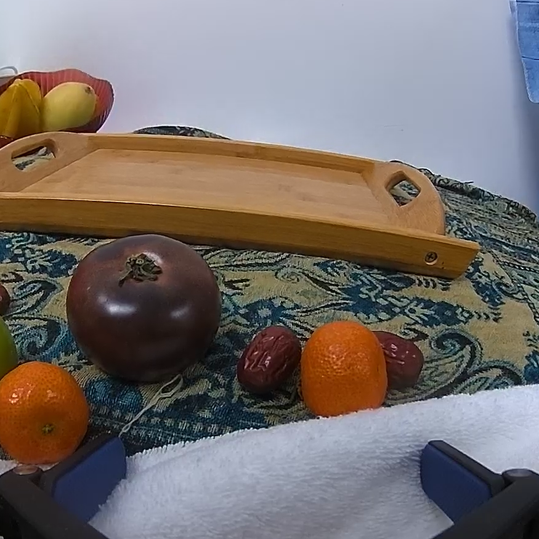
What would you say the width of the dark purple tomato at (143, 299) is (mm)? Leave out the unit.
64
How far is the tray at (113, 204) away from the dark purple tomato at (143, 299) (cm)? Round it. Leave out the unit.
13
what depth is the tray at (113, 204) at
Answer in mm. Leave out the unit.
266
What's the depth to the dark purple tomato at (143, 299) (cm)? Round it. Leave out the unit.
17
